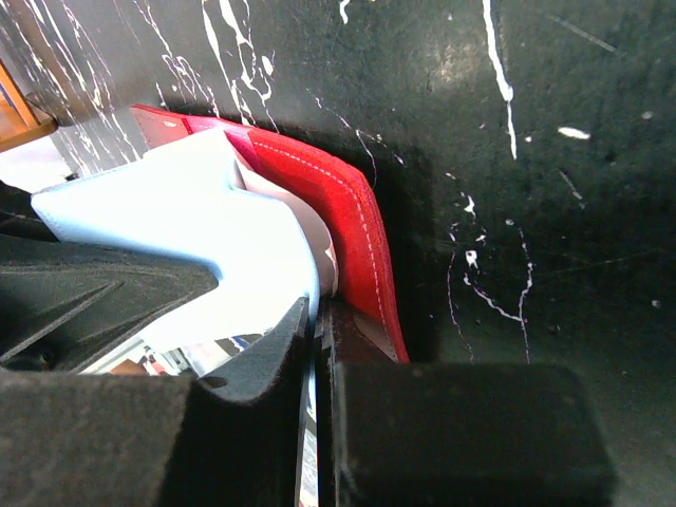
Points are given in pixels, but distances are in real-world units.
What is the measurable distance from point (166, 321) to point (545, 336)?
6.09 inches

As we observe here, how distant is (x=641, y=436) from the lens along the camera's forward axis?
8.3 cm

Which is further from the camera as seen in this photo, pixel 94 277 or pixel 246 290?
pixel 246 290

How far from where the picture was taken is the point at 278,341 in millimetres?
101

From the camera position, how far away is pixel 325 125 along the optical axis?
105 millimetres

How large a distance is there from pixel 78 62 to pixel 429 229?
0.259m

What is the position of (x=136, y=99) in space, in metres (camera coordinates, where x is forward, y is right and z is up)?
(0.204, -0.100, 0.078)

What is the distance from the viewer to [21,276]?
140 millimetres

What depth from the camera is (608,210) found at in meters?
0.064

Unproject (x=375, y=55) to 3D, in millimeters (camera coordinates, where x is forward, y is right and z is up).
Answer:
(82, 7, 40)

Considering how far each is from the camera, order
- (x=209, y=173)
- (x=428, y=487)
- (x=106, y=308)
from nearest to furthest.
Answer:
(x=428, y=487) → (x=209, y=173) → (x=106, y=308)

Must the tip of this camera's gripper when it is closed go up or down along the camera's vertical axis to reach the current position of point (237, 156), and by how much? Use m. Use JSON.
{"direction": "up", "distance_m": 0.050}

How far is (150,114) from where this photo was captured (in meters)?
0.183

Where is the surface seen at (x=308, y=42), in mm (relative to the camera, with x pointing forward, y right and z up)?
(94, -7, 49)

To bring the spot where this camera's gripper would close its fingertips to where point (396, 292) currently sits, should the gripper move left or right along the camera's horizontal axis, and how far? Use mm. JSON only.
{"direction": "right", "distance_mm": 25}

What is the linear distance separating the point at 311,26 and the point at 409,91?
0.095 feet

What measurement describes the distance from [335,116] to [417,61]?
2.9cm

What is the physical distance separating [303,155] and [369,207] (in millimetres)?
25

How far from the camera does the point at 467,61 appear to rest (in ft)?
0.225

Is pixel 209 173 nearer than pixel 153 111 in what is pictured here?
Yes

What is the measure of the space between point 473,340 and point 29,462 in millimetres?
97

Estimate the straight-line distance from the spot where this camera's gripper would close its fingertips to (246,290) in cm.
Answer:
3.8

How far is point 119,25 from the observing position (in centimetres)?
17.1

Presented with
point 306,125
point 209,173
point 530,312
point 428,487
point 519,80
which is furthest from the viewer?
point 209,173

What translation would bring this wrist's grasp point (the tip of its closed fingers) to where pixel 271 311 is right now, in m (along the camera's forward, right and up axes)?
(0.019, -0.019, -0.005)

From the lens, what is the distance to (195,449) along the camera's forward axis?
0.131 feet

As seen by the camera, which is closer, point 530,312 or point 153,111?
point 530,312
